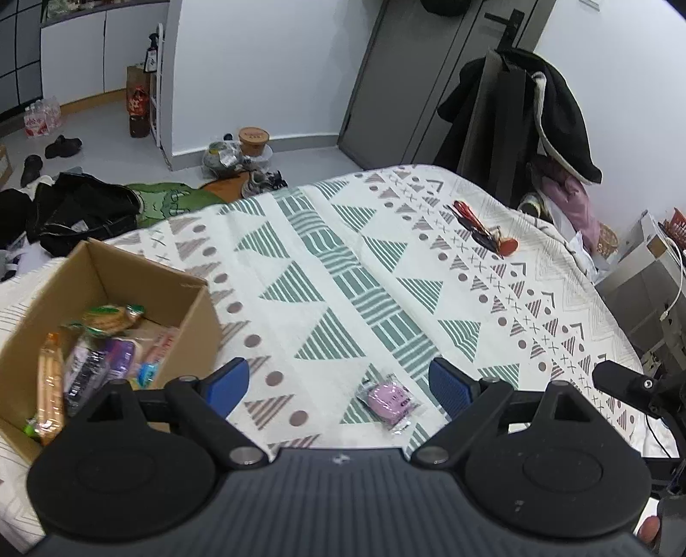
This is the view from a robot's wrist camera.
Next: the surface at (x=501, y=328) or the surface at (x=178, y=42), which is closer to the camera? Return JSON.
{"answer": "surface at (x=501, y=328)"}

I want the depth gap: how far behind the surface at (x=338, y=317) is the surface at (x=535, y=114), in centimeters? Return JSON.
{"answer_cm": 22.5}

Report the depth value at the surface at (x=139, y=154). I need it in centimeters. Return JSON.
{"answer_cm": 122.9}

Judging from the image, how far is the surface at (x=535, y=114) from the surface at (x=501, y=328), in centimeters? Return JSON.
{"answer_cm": 58.0}

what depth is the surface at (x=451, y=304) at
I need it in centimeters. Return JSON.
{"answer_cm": 42.8}

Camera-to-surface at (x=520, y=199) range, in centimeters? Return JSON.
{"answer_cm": 72.2}

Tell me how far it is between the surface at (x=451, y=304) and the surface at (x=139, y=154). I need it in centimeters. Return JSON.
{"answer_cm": 153.1}

